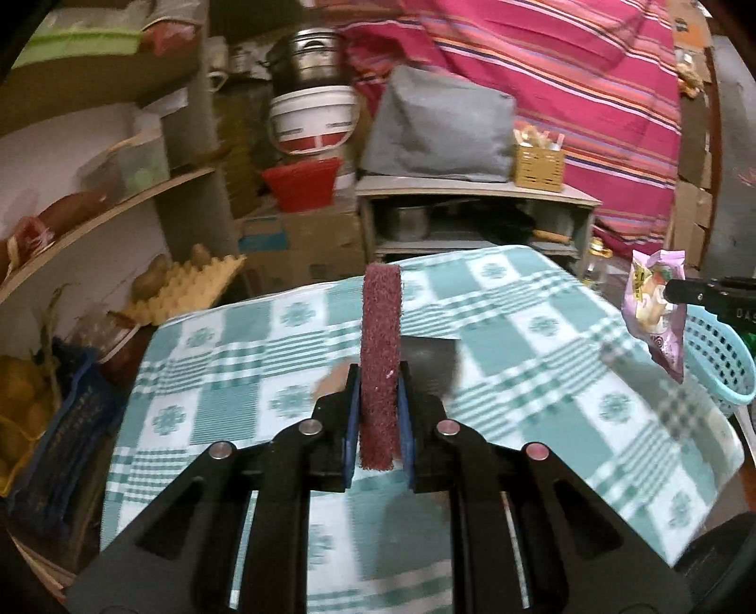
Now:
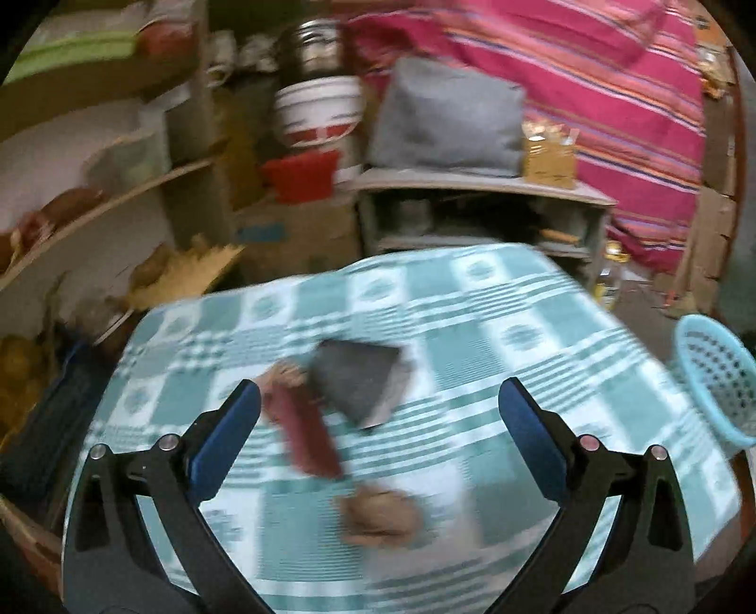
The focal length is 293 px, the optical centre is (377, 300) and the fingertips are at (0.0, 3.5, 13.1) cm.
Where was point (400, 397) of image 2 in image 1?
[456, 385]
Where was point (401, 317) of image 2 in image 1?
[435, 316]
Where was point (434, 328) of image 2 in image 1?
[467, 323]
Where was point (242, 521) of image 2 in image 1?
[330, 528]
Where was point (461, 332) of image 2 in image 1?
[492, 325]
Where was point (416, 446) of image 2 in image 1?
[481, 425]
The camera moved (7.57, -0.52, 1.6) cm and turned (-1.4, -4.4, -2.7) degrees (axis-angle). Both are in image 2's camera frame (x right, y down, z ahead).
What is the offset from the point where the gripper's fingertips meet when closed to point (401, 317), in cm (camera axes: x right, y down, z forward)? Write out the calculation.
In image 1: (435, 316)
Lens distortion: small
Without the rotation = (435, 316) rotated by (1.4, 4.4, 2.7) degrees = (458, 312)
Disparity in x = 458 - 401 = 57 px
Pixels from centre = 458 - 377 = 81 px
Depth = (focal length · move right - pixels from centre · move ahead) / disparity = (293 · 7.57 - 81 · 1.6) / 57 = (2218.01 - 129.6) / 57 = 2088.41 / 57 = 36.6 cm
Right of the camera = (x - centre x) · depth / focal length = (401 - 377) · 36.6 / 293 = 3.0 cm
Down from the camera = (y - centre y) · depth / focal length = (317 - 300) · 36.6 / 293 = 2.1 cm
Offset = (right, down, depth) - fingertips = (3.0, 2.1, 36.6) - (0.0, 3.5, 13.1) = (3.0, -1.4, 23.5) cm
If I closed now, would that point be between the fingertips? no
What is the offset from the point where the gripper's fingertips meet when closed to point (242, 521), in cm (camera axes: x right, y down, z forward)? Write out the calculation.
In image 1: (330, 528)
Lens distortion: too large to triangulate
Estimated depth ≈ 16.0 cm
Right of the camera ≈ -10.6 cm
Down from the camera ≈ 17.3 cm
Offset = (right, down, depth) - fingertips = (-10.6, 17.3, 16.0) - (0.0, 3.5, 13.1) = (-10.6, 13.8, 2.9) cm
If I closed now, would that point be between the fingertips? no
